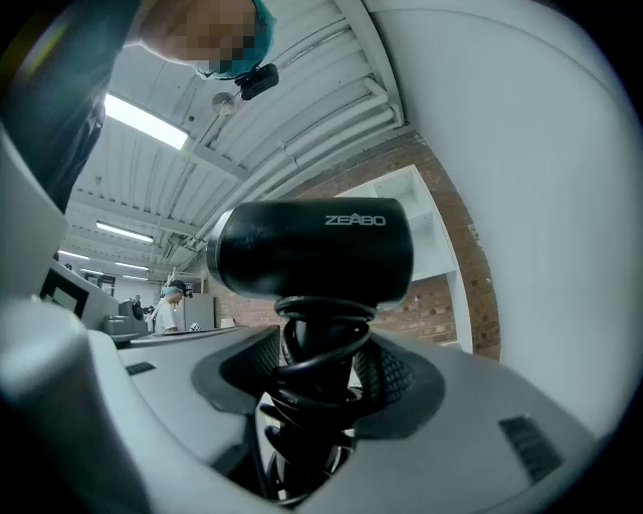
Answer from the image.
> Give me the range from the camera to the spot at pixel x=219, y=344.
0.06 metres
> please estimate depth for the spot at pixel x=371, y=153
1.31 metres
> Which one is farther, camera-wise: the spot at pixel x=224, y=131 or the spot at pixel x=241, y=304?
the spot at pixel x=241, y=304
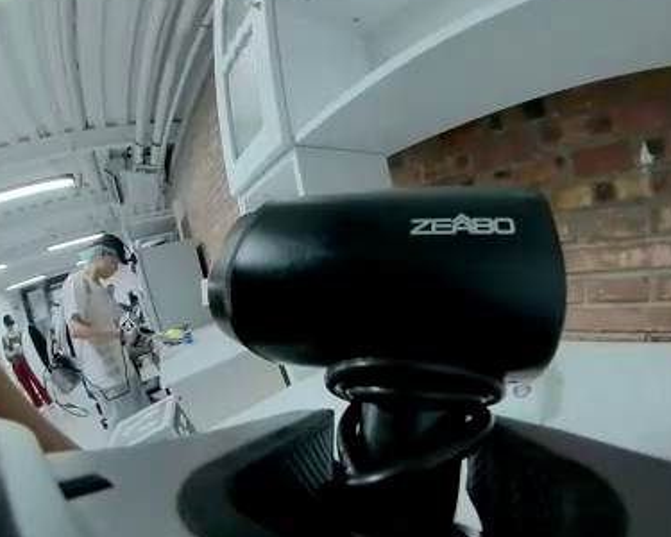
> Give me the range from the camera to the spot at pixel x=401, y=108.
0.36 metres
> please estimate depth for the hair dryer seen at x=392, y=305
0.08 metres
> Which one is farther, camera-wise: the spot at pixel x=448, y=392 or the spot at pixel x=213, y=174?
the spot at pixel x=213, y=174
